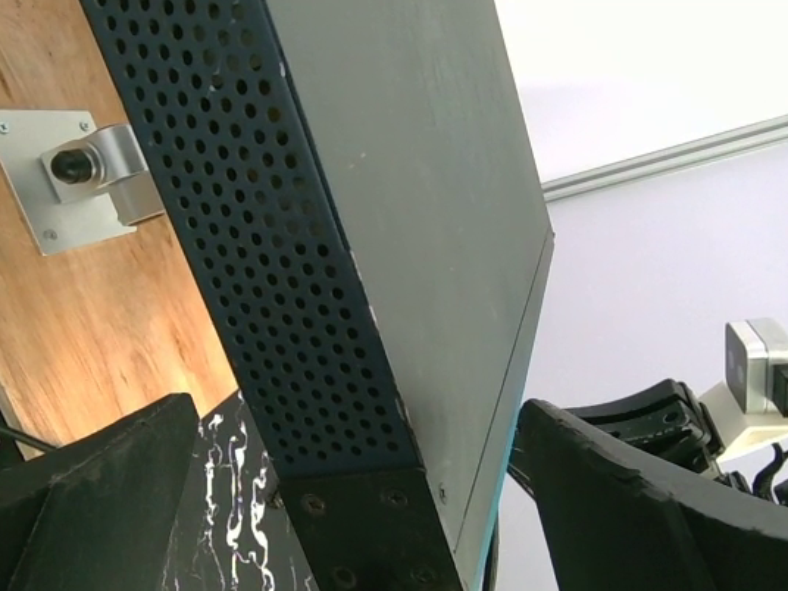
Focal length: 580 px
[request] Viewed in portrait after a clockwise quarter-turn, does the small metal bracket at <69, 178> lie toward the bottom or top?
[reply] Top.
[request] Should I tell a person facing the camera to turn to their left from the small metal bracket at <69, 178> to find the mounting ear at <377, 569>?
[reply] Yes.
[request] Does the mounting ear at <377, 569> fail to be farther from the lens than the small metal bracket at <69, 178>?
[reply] Yes.
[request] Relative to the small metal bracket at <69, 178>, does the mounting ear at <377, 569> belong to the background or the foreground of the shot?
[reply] The foreground.
